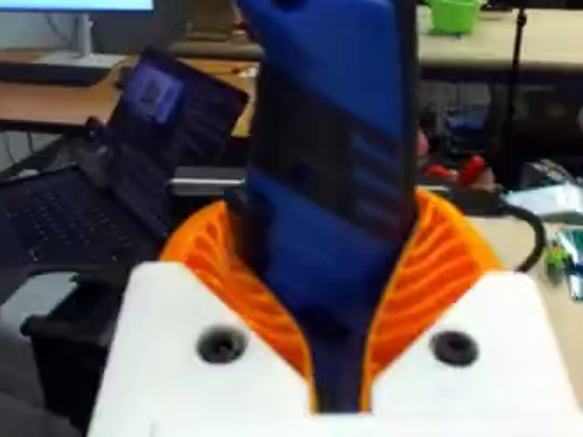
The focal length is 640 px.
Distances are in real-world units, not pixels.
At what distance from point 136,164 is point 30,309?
0.549 metres

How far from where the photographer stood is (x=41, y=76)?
1.733 meters

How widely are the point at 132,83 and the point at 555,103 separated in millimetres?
2039

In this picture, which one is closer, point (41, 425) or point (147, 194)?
point (41, 425)

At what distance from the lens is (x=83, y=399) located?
1.178 ft

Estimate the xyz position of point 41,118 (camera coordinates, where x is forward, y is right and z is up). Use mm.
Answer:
(1471, -563, 226)

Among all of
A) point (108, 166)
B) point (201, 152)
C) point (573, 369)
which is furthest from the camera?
point (108, 166)

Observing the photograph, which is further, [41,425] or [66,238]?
[66,238]

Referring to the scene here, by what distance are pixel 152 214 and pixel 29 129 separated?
2.570 feet

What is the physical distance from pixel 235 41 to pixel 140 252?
1458 mm

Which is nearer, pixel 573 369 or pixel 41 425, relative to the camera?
pixel 41 425

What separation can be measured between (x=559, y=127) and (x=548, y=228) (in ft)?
5.335

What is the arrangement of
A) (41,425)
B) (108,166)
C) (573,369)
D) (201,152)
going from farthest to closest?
(108,166)
(201,152)
(573,369)
(41,425)

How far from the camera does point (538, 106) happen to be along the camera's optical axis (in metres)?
2.509

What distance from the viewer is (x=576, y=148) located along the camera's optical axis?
225.7cm

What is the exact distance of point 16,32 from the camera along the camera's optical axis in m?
2.381

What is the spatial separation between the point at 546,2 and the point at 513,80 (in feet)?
5.087

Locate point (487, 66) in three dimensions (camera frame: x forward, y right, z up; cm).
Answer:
(194.1, 60.5, 47.2)

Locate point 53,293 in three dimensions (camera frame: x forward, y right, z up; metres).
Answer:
(0.377, -0.134, -0.042)

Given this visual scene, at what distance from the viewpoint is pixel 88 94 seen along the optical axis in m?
1.631

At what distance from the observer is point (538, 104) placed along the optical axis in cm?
250.8

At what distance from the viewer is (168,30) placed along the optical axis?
2.217 metres

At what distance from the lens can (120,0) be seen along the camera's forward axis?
1.732 metres
